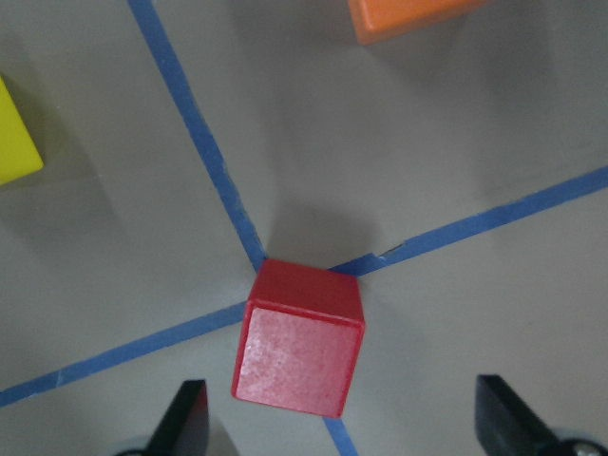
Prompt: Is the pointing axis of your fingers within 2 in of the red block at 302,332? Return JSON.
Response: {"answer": true}

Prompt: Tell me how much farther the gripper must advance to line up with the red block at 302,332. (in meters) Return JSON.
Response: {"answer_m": 0.021}

